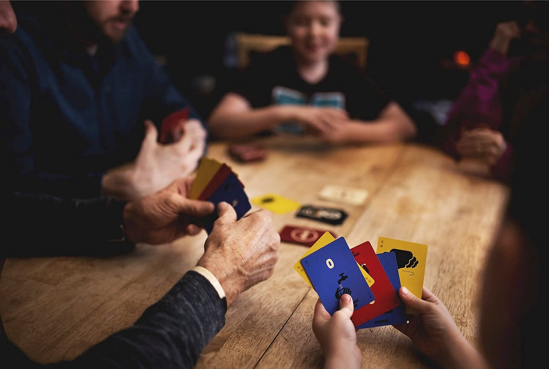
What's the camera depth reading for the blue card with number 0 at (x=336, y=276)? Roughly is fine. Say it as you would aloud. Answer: twenty-five inches
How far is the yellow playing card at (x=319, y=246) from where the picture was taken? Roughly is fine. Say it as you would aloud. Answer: twenty-six inches
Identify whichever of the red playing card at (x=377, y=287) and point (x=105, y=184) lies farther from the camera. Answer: point (x=105, y=184)
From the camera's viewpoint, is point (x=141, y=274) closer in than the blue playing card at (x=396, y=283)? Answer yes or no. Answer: no
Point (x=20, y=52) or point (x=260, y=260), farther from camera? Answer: point (x=20, y=52)
